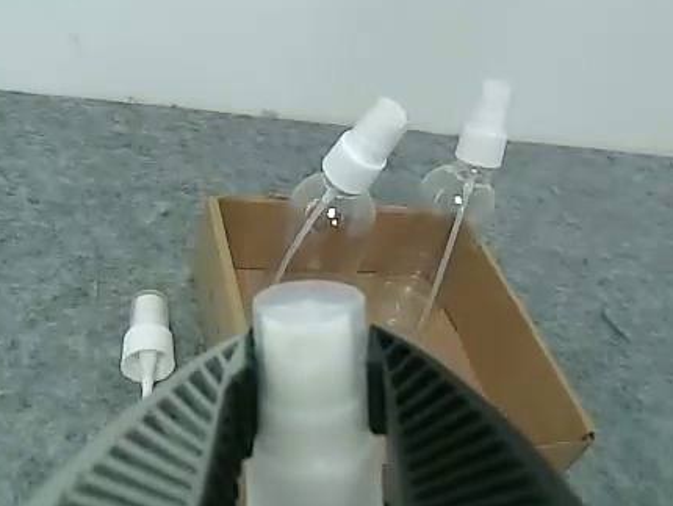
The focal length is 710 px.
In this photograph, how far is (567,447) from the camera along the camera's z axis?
0.406m

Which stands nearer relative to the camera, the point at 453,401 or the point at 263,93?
the point at 453,401

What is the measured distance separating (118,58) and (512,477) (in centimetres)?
55.5

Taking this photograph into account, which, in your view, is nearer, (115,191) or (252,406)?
(252,406)

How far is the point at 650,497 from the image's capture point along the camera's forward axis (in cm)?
45.4

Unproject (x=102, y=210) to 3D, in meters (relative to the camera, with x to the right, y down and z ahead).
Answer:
(-0.166, -0.030, 0.507)

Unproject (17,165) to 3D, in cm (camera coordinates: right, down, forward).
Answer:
(-23.0, -6.3, 51.7)

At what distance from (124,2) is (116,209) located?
16.3cm

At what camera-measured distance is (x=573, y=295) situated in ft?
1.851

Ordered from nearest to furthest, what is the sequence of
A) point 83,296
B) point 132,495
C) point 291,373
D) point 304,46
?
point 132,495
point 291,373
point 83,296
point 304,46

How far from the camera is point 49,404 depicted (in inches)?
15.68

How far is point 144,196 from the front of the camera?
0.526 meters

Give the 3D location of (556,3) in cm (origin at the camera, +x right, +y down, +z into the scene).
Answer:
(19.9, -22.5, 63.0)

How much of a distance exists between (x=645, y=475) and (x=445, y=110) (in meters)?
0.375

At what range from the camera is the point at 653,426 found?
1.617ft

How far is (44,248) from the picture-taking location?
47.2cm

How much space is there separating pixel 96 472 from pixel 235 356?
0.107ft

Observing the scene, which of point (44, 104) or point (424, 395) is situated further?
point (44, 104)

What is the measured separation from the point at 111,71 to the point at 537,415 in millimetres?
422

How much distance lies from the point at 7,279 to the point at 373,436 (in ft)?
1.252

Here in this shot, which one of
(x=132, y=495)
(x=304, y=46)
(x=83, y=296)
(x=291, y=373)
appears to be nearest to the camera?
(x=132, y=495)

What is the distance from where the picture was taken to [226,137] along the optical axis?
1.954 feet

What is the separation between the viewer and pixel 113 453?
0.319 ft
